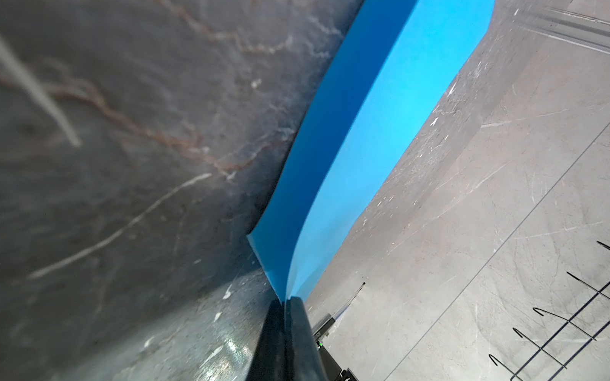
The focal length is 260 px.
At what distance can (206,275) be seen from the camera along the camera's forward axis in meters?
0.078

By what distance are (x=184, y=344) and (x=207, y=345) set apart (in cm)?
2.1

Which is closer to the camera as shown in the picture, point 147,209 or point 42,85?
point 42,85

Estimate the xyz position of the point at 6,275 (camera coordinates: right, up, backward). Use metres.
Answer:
(-0.044, -0.012, -0.036)

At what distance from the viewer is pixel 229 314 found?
0.372 ft

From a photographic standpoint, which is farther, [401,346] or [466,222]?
[401,346]

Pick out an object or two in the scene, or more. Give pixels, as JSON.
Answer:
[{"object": "paper", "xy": [395, 92]}]

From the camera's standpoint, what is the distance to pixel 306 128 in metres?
0.069

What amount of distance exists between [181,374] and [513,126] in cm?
77.5

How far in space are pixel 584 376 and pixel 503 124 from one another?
500 mm

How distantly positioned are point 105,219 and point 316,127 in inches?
1.97

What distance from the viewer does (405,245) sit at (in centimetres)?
73.2

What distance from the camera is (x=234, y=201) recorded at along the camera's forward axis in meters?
0.067

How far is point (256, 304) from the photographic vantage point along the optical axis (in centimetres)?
13.2

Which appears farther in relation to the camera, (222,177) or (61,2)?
(222,177)

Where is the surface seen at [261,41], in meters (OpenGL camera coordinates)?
(-0.008, 0.025, -0.044)

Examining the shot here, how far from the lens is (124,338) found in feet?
0.219

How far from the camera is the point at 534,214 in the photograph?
615 millimetres
